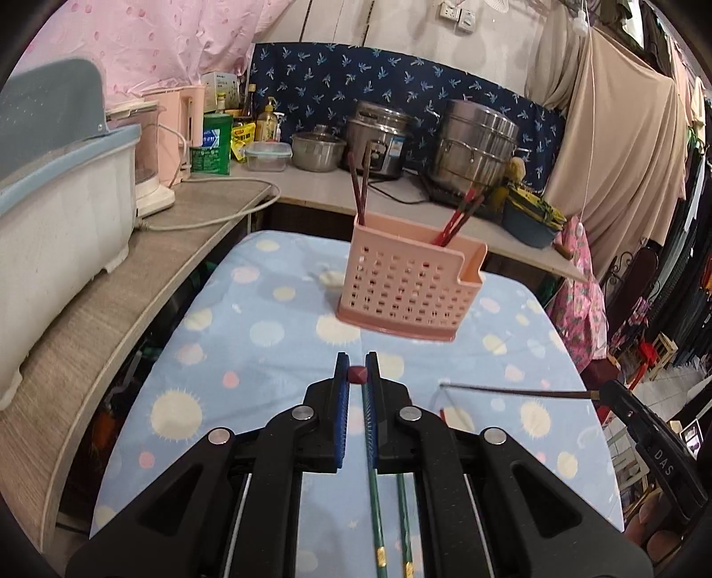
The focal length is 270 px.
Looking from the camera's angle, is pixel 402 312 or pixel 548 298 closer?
pixel 402 312

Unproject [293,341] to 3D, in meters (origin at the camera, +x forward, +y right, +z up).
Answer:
(0.342, -0.082, -0.068)

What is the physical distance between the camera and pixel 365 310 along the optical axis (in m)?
0.375

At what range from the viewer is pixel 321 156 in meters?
0.808

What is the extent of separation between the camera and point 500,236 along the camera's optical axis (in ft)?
2.506

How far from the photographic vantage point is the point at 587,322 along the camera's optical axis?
2.620 ft

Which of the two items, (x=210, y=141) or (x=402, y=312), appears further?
(x=210, y=141)

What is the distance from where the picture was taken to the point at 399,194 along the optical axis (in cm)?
82.5

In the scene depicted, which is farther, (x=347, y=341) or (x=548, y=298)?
(x=548, y=298)

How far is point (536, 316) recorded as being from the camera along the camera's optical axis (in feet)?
1.647

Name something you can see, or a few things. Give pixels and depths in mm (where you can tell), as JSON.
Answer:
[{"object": "blue spotted table", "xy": [249, 356], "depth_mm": 307}, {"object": "brown chopstick", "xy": [512, 391], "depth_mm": 329}, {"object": "pink kettle", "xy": [178, 129]}, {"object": "pink perforated utensil holder", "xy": [410, 285], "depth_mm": 340}, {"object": "grey-and-white dish rack", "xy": [58, 196]}, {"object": "dark red chopstick", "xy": [357, 375]}]

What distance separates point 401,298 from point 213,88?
1.024 metres

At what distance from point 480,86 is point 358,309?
1130 mm

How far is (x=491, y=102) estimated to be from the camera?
2.876 feet

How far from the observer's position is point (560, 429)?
0.921 feet

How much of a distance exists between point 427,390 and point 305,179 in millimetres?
673

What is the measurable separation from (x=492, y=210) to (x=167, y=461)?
1.028 metres

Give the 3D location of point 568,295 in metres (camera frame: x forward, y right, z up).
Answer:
(0.821, 0.814, -0.026)
